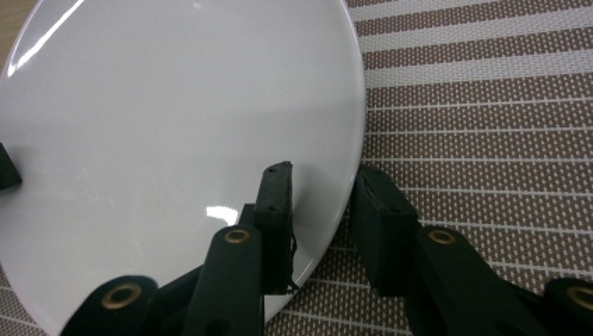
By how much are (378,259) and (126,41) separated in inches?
6.77

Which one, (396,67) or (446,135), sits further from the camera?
(396,67)

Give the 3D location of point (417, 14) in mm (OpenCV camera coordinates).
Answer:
(62, -78, 154)

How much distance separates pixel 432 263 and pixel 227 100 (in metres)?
0.11

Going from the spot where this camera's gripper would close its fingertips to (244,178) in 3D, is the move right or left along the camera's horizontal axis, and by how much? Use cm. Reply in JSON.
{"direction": "left", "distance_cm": 2.9}

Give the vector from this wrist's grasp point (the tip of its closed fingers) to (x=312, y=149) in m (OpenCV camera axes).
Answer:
(-0.003, -0.013, -0.012)

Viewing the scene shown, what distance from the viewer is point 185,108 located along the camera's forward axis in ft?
0.48

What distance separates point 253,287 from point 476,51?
0.466ft

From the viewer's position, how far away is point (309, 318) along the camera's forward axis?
0.11 metres

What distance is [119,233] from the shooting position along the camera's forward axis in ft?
0.45

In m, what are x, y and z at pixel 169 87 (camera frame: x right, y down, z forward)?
(-0.064, -0.041, 0.154)

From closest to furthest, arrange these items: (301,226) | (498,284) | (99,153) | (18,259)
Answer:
1. (498,284)
2. (301,226)
3. (18,259)
4. (99,153)

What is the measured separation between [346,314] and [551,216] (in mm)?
78

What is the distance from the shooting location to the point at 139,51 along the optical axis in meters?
0.16

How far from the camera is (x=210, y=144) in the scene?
13.4 centimetres

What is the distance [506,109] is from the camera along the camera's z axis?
0.12m

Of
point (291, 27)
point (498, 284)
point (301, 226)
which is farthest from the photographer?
point (291, 27)

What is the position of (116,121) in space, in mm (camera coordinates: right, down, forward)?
(-96, -25, 162)

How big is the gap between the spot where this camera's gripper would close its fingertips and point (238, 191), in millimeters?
31

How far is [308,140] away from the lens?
0.333 feet

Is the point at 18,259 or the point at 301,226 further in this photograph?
the point at 18,259

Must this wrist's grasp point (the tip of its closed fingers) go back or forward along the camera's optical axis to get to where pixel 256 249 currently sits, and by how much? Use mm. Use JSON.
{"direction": "back", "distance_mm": 53}

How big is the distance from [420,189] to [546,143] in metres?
0.05

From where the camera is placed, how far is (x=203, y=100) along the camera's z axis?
14.2cm

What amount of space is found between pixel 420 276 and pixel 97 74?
0.614 feet

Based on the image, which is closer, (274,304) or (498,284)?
(498,284)

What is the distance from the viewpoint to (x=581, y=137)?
0.358ft
